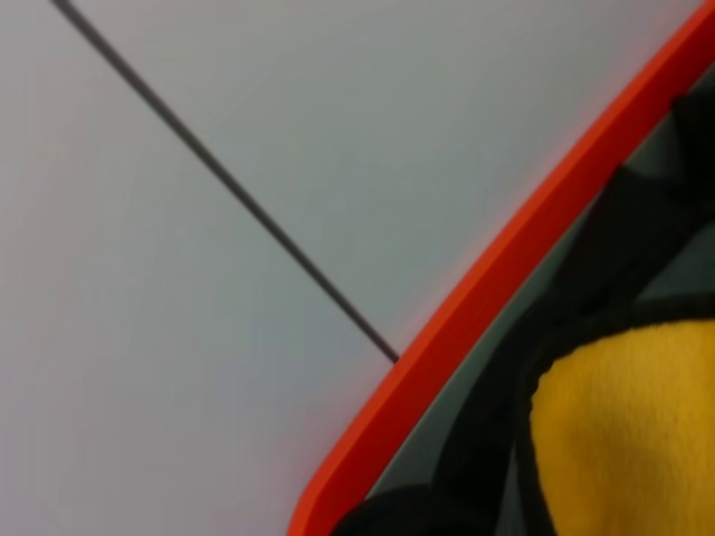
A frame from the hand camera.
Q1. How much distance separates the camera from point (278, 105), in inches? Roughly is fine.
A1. 9

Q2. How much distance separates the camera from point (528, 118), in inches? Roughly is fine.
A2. 12

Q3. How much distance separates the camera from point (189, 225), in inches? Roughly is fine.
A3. 9

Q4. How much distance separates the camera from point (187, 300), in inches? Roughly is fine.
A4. 10

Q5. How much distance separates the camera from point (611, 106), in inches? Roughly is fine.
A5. 13

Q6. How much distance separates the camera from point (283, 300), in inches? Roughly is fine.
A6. 10

